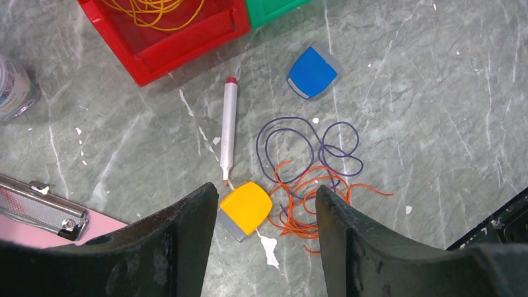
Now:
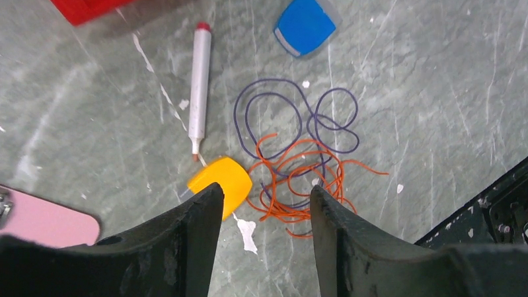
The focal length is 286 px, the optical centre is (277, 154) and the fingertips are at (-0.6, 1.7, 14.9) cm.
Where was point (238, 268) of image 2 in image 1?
[263, 281]
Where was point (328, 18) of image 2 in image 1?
[330, 66]
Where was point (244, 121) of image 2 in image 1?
[265, 152]
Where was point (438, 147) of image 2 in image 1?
[442, 170]
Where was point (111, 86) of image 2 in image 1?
[162, 128]
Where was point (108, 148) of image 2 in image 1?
[158, 176]
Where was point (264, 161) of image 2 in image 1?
[282, 185]
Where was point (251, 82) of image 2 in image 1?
[269, 120]
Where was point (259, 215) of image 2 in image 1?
[279, 232]
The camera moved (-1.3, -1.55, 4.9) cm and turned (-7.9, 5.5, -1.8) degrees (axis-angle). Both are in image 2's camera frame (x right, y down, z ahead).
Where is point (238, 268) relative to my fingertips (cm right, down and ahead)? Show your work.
Match in image 1: (263, 281)
Lens distortion: small
Without the rotation = (263, 281) rotated by (7.9, -5.5, 1.8) degrees = (233, 236)
Disparity in y = 236 − 268 = -32 px
Pixels from centre = 236 − 154 = 82 px
Depth = (focal length × move down − pixels from centre × move ahead) / disparity = (286 × (-1.55) − 82 × 4.9) / (-32) = (-443.3 − 401.8) / (-32) = -845.1 / (-32) = 26.4 cm
Right of the camera = (x − centre x) × depth / focal length = (238 − 277) × 26.4 / 286 = -3.6 cm
Down from the camera = (y − centre y) × depth / focal length = (268 − 154) × 26.4 / 286 = 10.5 cm
From the fingertips = (right, down, depth) − fingertips = (-3.6, 10.5, 26.4) − (-0.6, 1.7, 14.9) = (-3.0, 8.8, 11.5) cm
Would the fingertips close on that exact spot? no
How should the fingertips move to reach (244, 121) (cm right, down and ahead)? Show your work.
Match in image 1: (265, 152)
Lens distortion: small, but the parallax is too slight for a reliable depth
Depth by eye ≈ 25.5 cm
Right of the camera = (x − centre x) × depth / focal length = (244 − 277) × 25.5 / 286 = -2.9 cm
Down from the camera = (y − centre y) × depth / focal length = (121 − 154) × 25.5 / 286 = -2.9 cm
From the fingertips = (right, down, depth) − fingertips = (-2.9, -2.9, 25.5) − (-0.6, 1.7, 14.9) = (-2.3, -4.6, 10.6) cm
Would the fingertips close on that exact spot? no
